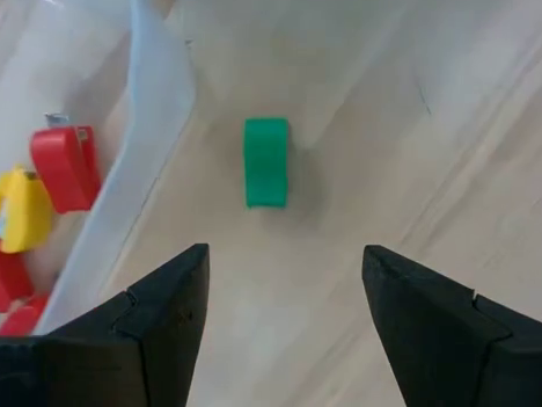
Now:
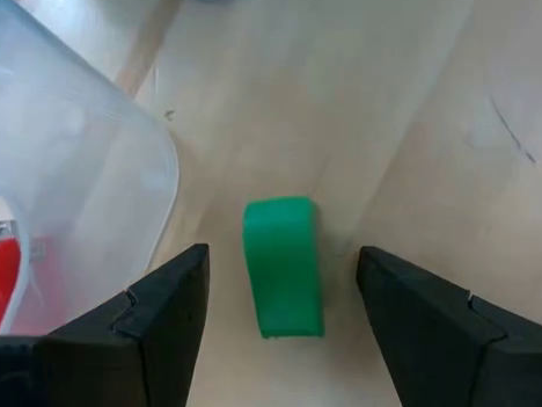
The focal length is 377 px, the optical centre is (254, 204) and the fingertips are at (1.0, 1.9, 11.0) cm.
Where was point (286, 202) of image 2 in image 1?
[274, 122]
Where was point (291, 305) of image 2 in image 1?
[271, 186]
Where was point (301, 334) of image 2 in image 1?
[273, 205]
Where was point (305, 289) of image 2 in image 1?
[278, 178]
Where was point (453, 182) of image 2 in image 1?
[382, 122]
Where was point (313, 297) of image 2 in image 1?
[283, 184]
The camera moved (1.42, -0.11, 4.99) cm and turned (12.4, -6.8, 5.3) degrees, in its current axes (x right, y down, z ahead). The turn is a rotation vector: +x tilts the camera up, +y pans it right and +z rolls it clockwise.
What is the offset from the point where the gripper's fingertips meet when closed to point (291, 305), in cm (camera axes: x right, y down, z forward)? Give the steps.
Match in image 1: (271, 186)
Lens distortion: small
Corrected for the turn = (271, 186) rotated by (-12.4, 6.8, -5.3) degrees = (319, 265)
Disparity in y = 265 − 305 = -40 px
Pixels from centre = 265 − 204 = 61 px
Depth = (focal length × move down − pixels from centre × move ahead) / disparity = (377 × (-0.11) − 61 × 4.99) / (-40) = (-41.47 − 304.39) / (-40) = -345.86 / (-40) = 8.6 cm
Right of the camera = (x − centre x) × depth / focal length = (291 − 254) × 8.6 / 377 = 0.8 cm
Down from the camera = (y − centre y) × depth / focal length = (305 − 204) × 8.6 / 377 = 2.3 cm
Offset = (right, down, depth) − fingertips = (0.8, 2.3, 8.6) − (1.0, 1.9, 11.0) = (-0.2, 0.4, -2.4) cm
Between the fingers? yes
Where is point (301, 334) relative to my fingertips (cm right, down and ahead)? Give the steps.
Match in image 1: (273, 205)
Lens distortion: small
Corrected for the turn = (273, 205) rotated by (-12.4, 6.8, -5.3) degrees = (323, 285)
Disparity in y = 285 − 334 = -49 px
Pixels from centre = 285 − 204 = 81 px
Depth = (focal length × move down − pixels from centre × move ahead) / disparity = (377 × (-0.11) − 81 × 4.99) / (-49) = (-41.47 − 404.19) / (-49) = -445.66 / (-49) = 9.1 cm
Right of the camera = (x − centre x) × depth / focal length = (301 − 254) × 9.1 / 377 = 1.1 cm
Down from the camera = (y − centre y) × depth / focal length = (334 − 204) × 9.1 / 377 = 3.1 cm
Offset = (right, down, depth) − fingertips = (1.1, 3.1, 9.1) − (1.0, 1.9, 11.0) = (0.1, 1.2, -1.9) cm
Between the fingers? yes
